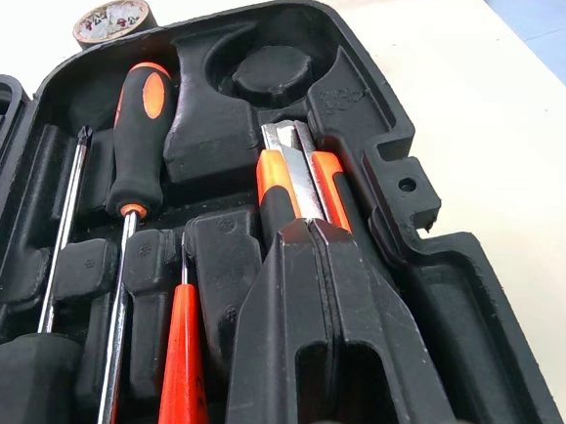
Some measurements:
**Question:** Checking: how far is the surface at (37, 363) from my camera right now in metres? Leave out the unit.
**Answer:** 0.098

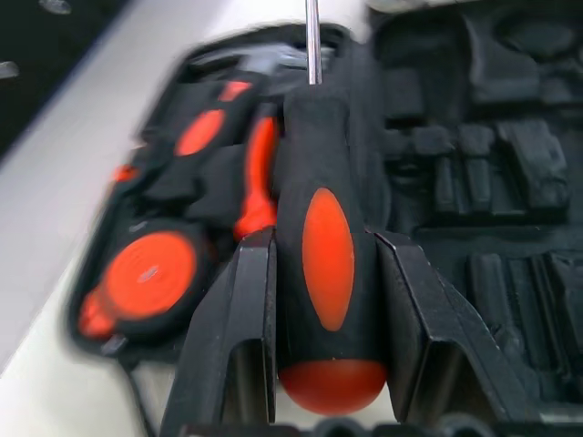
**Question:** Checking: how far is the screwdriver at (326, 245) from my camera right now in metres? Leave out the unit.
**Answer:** 0.076

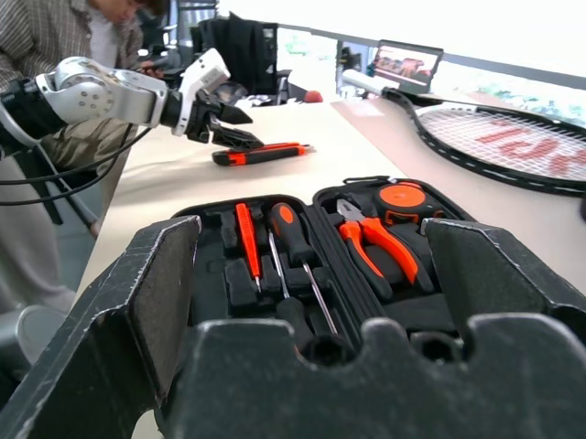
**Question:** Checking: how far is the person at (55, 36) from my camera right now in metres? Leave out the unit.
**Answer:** 0.946

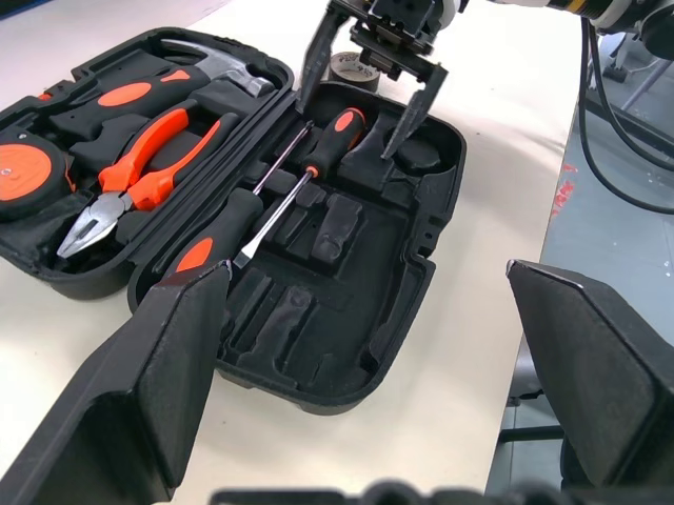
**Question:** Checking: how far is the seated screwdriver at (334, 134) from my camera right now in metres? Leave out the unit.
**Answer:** 0.302

